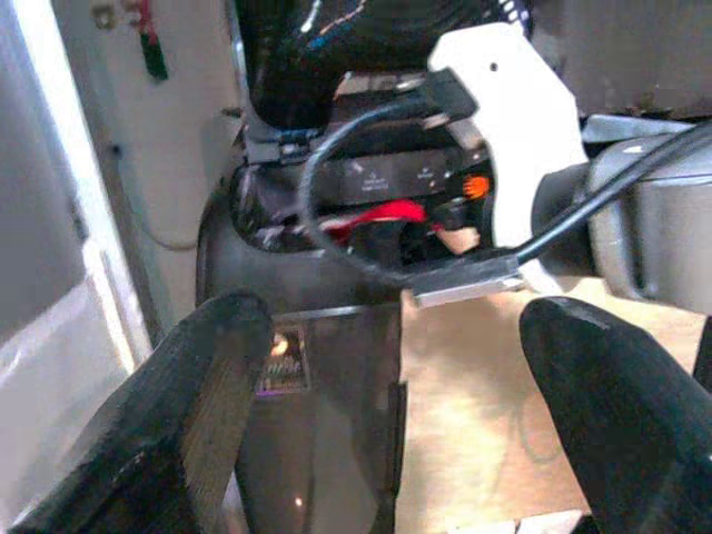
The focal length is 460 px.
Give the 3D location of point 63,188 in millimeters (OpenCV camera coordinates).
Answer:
(-202, -56, 303)

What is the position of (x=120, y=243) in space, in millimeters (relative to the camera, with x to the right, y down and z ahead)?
(-179, -20, 332)

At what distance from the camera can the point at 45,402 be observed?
249mm

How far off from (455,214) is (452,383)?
249mm

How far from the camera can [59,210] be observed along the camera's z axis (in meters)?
0.29

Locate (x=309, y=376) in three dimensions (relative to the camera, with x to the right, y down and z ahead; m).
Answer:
(-0.047, 0.095, 0.405)

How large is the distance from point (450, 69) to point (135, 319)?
11.85 inches

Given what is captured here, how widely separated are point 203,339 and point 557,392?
6.7 cm

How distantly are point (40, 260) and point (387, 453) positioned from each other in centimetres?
32.5

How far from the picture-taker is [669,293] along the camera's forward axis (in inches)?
5.75

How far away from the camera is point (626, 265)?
0.506ft

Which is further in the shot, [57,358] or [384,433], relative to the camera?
[384,433]

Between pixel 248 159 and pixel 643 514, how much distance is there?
0.68m

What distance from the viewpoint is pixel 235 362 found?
0.08 meters

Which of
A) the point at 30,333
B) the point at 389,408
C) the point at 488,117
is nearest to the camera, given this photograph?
the point at 488,117

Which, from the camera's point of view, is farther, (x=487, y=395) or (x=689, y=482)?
(x=487, y=395)

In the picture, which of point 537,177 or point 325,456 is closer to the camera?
point 537,177

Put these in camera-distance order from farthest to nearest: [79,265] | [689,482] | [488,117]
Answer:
1. [79,265]
2. [488,117]
3. [689,482]

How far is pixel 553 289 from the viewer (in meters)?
0.18

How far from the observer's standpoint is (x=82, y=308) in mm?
300

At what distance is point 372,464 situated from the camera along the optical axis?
17.58 inches

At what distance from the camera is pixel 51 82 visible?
28.8 cm

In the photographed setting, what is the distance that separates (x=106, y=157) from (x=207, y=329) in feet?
1.01
